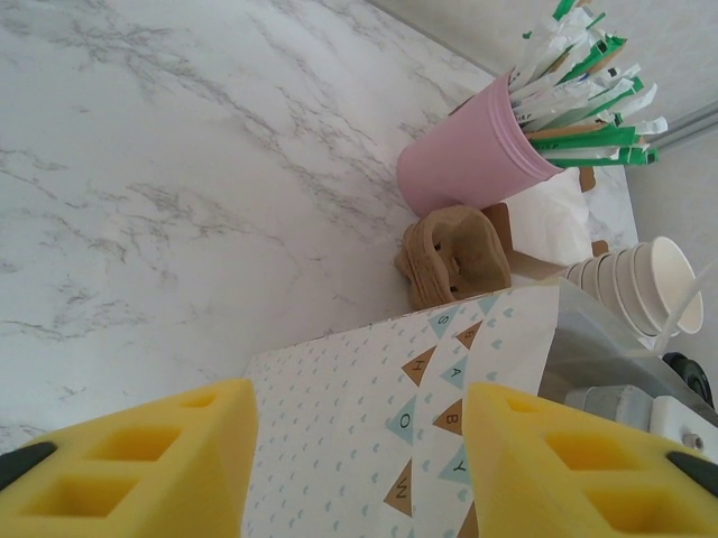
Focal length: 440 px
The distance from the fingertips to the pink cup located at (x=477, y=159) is 36.0 cm.
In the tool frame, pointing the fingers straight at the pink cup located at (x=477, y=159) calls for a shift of 10.6 cm right and 3.9 cm down.
